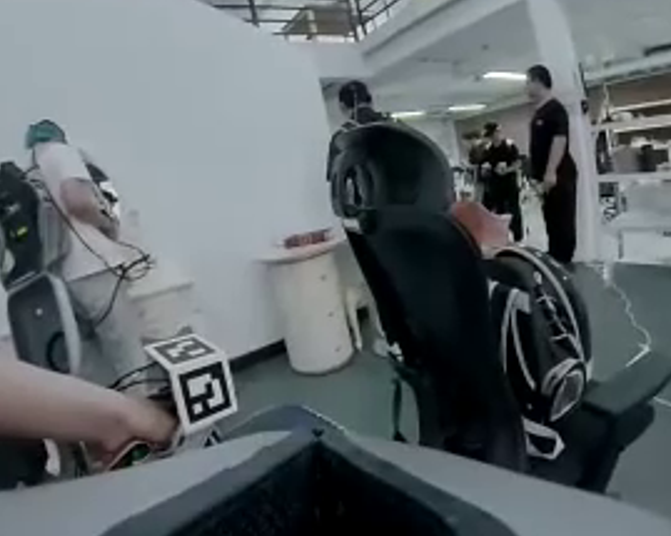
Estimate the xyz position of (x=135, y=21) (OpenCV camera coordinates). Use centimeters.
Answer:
(-113.5, -140.6, 173.4)

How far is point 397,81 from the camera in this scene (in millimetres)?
4733

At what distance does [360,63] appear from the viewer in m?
4.397

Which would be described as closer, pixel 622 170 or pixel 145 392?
pixel 145 392

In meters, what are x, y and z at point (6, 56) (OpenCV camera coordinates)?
(-1.645, -1.048, 1.331)

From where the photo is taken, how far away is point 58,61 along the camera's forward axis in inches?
59.24

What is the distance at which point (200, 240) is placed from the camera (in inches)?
79.44

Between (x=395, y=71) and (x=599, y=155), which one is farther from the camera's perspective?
(x=395, y=71)

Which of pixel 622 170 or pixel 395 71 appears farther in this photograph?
pixel 395 71

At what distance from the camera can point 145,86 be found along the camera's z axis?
1.797 metres

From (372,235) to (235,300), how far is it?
164.0cm

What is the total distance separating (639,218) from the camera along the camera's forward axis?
2.718 meters

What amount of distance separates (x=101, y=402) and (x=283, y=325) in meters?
1.823

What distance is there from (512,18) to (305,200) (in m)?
2.826

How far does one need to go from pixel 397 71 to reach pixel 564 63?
7.669ft

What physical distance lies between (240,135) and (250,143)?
0.254 ft

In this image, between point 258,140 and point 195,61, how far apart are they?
2.034ft

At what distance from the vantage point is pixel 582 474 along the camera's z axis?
0.642 m

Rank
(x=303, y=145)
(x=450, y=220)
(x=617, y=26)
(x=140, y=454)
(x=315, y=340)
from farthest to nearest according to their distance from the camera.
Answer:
(x=617, y=26), (x=303, y=145), (x=315, y=340), (x=450, y=220), (x=140, y=454)

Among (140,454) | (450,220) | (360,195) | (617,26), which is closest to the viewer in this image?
(140,454)

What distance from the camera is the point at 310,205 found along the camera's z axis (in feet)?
8.171

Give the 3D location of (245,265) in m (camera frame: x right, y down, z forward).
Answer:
(-0.533, -0.012, 2.189)

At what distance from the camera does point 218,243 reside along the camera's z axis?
208.3 cm
